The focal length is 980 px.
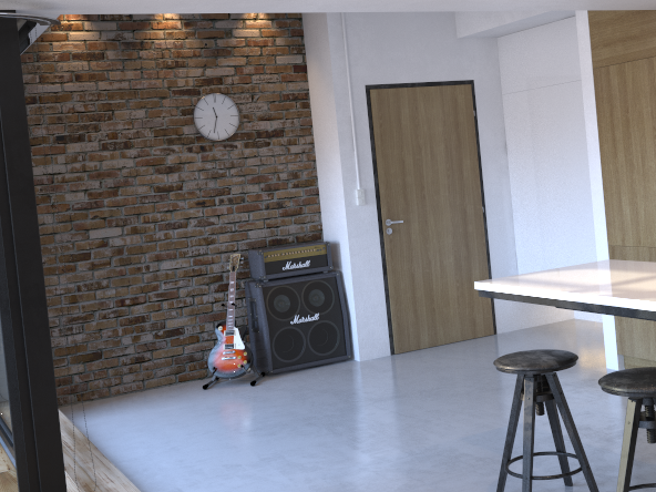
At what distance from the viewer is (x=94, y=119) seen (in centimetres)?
723

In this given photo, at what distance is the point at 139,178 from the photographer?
7377 mm

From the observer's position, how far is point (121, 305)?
7.36 m

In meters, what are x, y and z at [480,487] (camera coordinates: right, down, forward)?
(0.69, 1.09, 4.47)

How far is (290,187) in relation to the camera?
7872 mm

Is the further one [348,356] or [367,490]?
[348,356]

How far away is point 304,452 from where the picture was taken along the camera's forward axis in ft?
17.6

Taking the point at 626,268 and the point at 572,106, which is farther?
the point at 572,106

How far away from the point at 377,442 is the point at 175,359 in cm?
258

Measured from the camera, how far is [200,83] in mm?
7540

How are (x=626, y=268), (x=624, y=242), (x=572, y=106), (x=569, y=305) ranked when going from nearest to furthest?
(x=569, y=305) → (x=626, y=268) → (x=624, y=242) → (x=572, y=106)

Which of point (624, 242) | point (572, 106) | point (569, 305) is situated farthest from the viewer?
point (572, 106)

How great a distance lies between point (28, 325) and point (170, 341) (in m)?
3.44

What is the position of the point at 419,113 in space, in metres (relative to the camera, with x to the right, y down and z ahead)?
(0.73, -1.06, 7.79)

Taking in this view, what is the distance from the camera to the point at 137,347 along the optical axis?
7.42 meters

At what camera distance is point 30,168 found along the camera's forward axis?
13.4 feet

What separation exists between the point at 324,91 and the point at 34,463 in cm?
424

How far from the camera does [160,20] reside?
740cm

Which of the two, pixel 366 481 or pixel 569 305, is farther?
pixel 366 481

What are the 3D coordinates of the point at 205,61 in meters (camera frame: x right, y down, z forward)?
(-0.93, -1.41, 7.55)

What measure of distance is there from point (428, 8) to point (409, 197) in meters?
3.06

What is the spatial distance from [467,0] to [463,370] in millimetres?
3055

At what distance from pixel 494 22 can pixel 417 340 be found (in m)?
2.57
